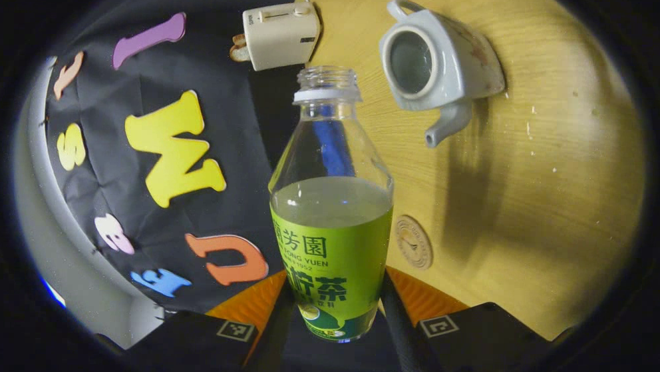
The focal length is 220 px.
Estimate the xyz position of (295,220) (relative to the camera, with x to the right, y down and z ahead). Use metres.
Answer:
(-0.014, 0.016, 0.085)

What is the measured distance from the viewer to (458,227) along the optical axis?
167mm

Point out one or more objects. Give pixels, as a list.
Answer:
- white teapot [440,65]
- clear water bottle [332,205]
- round coaster [413,242]

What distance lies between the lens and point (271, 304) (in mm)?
93

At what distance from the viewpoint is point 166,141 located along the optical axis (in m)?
0.461

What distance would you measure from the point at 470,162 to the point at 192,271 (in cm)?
84.5

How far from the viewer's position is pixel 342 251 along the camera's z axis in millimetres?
86

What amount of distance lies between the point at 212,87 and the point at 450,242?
62.3 centimetres

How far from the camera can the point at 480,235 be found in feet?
0.462

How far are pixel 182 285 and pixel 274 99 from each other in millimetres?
812

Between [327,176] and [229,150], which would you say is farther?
[229,150]

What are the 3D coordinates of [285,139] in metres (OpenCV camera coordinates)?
(-0.119, -0.138, 0.540)

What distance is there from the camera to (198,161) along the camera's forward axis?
1.662ft

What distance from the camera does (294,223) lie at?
3.38 inches

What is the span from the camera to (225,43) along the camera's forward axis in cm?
40.8

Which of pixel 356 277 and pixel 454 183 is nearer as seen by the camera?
pixel 356 277

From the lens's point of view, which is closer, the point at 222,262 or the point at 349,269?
the point at 349,269

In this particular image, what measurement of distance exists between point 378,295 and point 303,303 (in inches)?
1.88
